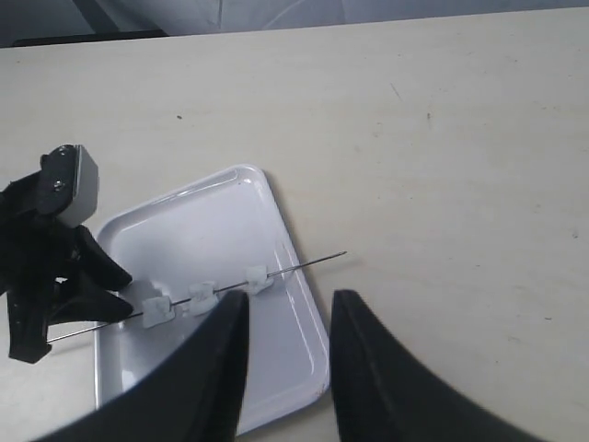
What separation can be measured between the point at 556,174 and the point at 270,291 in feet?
0.903

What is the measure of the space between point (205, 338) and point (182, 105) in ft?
1.849

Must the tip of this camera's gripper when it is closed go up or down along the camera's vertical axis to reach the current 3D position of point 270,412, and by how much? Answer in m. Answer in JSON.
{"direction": "down", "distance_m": 0.127}

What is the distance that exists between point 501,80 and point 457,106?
0.056 metres

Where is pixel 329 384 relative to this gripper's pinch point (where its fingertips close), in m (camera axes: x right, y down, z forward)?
(0.028, 0.107, 0.228)

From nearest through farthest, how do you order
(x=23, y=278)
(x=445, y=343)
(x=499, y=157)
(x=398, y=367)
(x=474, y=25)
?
(x=398, y=367) → (x=23, y=278) → (x=445, y=343) → (x=499, y=157) → (x=474, y=25)

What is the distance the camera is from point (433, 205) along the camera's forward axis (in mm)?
420

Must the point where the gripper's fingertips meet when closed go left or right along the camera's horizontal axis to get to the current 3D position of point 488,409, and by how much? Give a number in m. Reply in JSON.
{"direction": "right", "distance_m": 0.134}

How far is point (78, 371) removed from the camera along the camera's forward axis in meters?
0.414

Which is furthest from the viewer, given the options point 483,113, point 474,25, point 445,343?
point 474,25

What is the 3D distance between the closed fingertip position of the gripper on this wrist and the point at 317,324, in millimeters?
268

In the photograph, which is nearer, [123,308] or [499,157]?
[123,308]

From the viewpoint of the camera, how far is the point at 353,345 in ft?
0.295

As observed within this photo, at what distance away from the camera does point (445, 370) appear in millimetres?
335

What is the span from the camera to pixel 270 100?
0.573m

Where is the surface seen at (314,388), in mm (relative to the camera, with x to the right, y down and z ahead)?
(16, 140, 344)

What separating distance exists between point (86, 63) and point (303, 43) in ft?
1.226

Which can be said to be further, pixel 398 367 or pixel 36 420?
pixel 36 420

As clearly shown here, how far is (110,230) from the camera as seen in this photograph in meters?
0.503

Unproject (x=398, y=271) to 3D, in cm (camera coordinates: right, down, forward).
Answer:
(9.1, 5.9, 39.1)

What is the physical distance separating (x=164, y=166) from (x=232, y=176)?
103 millimetres

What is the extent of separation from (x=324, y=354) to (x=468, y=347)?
0.109 metres

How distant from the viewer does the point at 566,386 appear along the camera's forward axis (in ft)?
1.016

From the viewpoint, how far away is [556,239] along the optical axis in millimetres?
371

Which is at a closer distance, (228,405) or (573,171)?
(228,405)

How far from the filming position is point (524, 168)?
418 mm

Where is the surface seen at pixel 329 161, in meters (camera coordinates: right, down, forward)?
(0.039, -0.044, 0.486)
